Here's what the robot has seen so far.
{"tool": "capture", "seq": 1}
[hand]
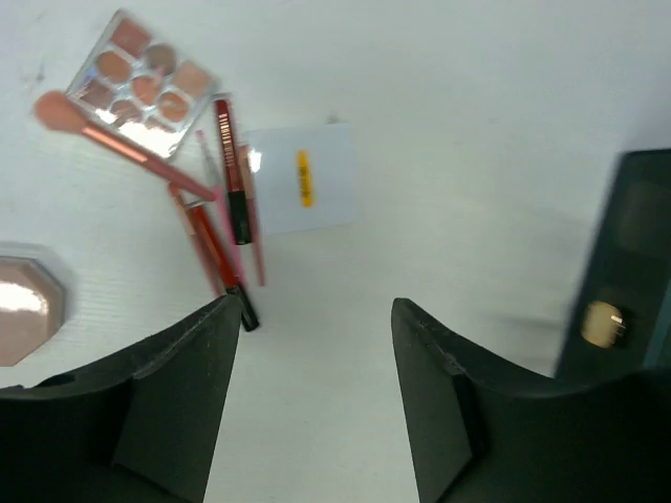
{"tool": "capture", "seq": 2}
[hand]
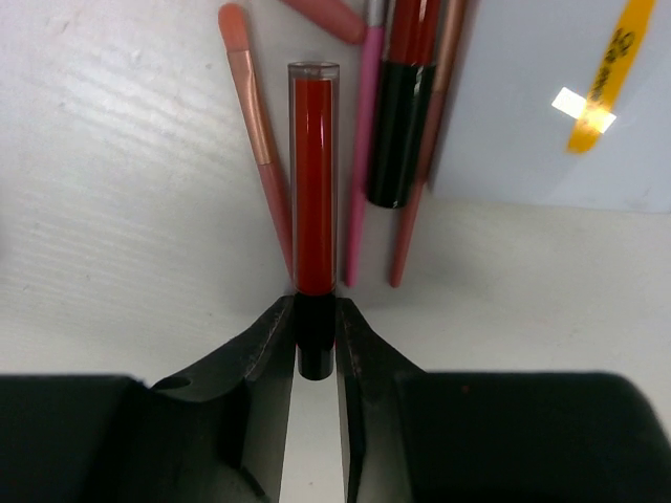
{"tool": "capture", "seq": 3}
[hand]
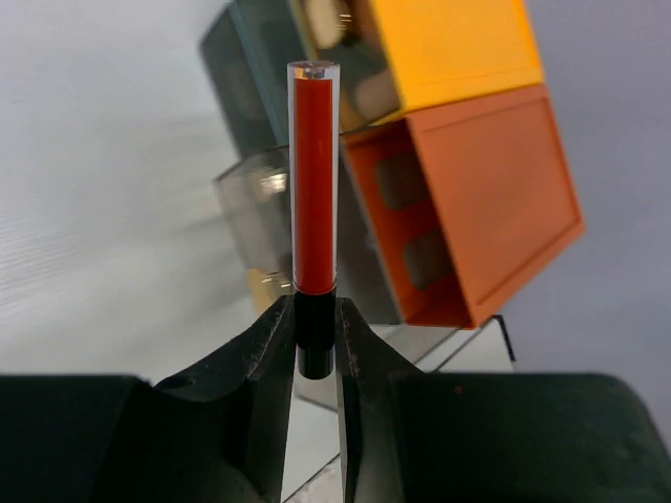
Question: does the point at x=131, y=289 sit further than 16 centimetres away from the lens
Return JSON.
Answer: {"estimate": true}

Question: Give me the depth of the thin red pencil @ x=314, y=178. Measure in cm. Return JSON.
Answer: {"estimate_cm": 11.0}

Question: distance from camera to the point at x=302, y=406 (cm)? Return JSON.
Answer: {"estimate_cm": 46.8}

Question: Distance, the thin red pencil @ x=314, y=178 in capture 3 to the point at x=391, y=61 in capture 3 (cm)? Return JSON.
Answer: {"estimate_cm": 20.2}

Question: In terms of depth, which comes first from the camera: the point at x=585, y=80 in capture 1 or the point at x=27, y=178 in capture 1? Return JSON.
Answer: {"estimate": "point at x=27, y=178 in capture 1"}

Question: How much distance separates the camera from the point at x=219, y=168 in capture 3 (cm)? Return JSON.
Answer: {"estimate_cm": 43.3}

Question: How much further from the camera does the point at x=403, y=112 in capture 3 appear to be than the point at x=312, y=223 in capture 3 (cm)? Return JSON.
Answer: {"estimate_cm": 16.9}

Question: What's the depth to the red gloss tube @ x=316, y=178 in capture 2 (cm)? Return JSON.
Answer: {"estimate_cm": 11.0}

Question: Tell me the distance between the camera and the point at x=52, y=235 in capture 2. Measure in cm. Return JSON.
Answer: {"estimate_cm": 12.7}

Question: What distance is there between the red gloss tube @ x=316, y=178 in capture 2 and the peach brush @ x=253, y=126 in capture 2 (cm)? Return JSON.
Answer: {"estimate_cm": 2.2}

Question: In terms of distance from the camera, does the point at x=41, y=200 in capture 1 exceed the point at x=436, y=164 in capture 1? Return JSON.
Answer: {"estimate": false}

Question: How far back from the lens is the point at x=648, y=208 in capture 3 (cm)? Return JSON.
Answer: {"estimate_cm": 53.0}

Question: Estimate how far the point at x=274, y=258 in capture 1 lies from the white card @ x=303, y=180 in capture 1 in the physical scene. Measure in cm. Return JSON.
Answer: {"estimate_cm": 6.2}

